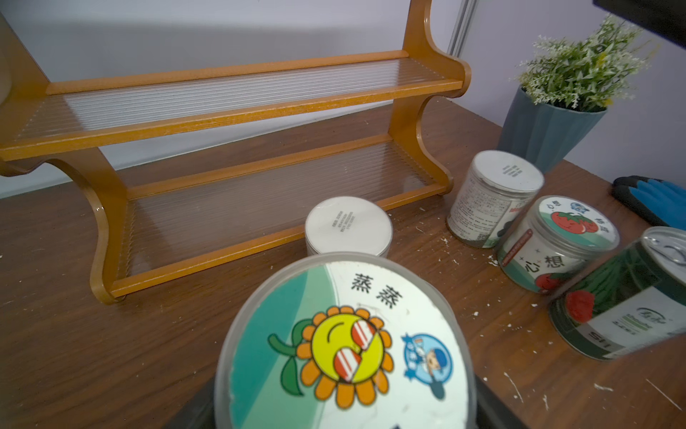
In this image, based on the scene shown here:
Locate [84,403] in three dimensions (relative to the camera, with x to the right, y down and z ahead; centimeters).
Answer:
(-22.0, 13.4, 20.3)

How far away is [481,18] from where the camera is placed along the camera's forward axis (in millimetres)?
621

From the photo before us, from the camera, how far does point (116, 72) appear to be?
1.277 feet

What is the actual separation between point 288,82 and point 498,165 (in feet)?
0.940

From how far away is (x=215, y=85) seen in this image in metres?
0.290

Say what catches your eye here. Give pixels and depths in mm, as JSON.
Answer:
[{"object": "tomato jar", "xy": [564, 226], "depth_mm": 264}]

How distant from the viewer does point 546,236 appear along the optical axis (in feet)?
0.863

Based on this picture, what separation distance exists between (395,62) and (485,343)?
1.264 ft

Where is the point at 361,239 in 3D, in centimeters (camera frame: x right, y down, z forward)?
(1.7, 0.6, 22.1)

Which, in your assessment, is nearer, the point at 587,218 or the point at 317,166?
the point at 587,218

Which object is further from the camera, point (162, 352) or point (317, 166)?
point (317, 166)

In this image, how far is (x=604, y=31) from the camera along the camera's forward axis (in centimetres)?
34.3

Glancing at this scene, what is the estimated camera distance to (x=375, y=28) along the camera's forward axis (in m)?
0.549

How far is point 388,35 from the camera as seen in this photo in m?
0.574

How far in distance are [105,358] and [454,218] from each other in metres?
0.429

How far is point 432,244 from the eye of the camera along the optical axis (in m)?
0.350

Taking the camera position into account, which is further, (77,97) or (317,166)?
(317,166)

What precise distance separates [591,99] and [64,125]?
64.4 cm
